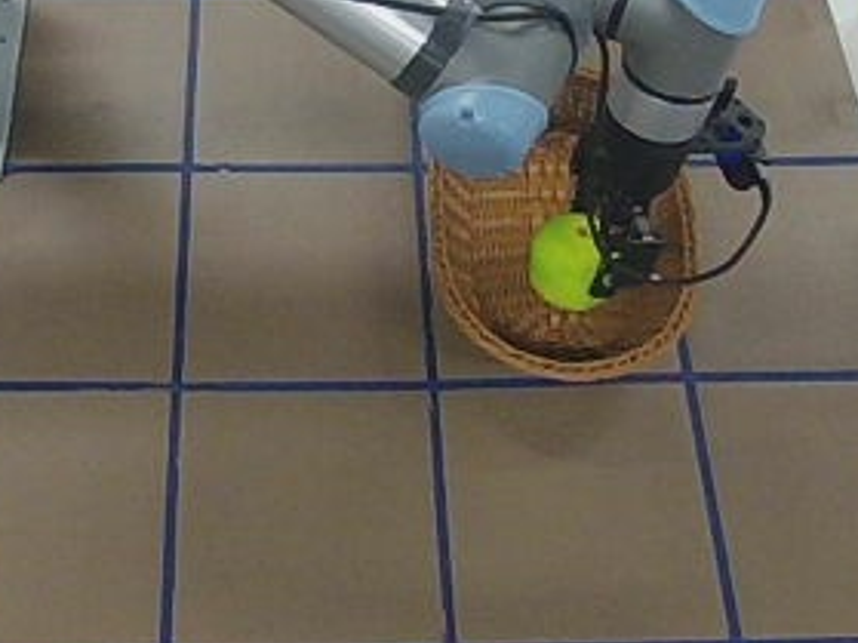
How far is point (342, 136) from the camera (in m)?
1.203
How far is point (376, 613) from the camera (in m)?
0.962
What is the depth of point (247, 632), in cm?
95.6
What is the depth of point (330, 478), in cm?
102.3
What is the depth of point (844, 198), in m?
1.158
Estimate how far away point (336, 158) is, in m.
1.190
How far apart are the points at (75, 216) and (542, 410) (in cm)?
49.9
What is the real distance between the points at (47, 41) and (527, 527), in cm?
72.4
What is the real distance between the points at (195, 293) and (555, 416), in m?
0.362
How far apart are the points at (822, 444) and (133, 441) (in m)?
0.627
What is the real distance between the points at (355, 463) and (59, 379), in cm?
28.8
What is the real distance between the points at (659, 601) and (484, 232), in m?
0.371
